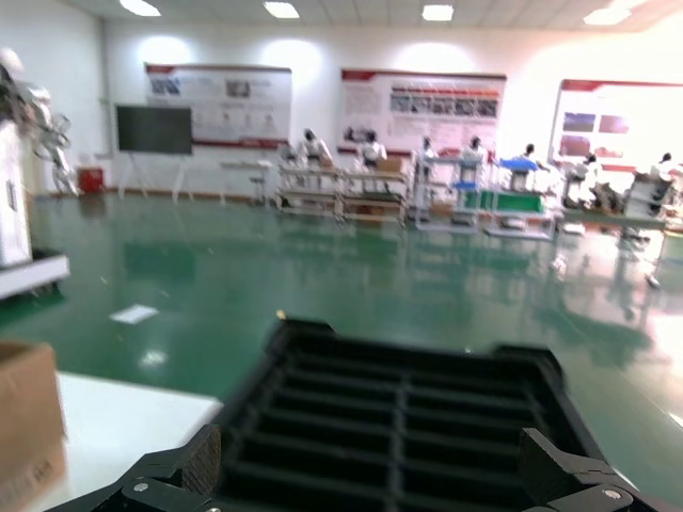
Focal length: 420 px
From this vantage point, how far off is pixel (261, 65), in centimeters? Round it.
625 centimeters.

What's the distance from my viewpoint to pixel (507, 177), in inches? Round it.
214 inches.

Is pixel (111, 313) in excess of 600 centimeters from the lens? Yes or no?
No.

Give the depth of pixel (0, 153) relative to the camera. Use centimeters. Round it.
243 centimeters.

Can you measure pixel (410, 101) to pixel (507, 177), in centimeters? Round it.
183 centimeters.

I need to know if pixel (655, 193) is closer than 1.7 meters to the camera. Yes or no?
No.

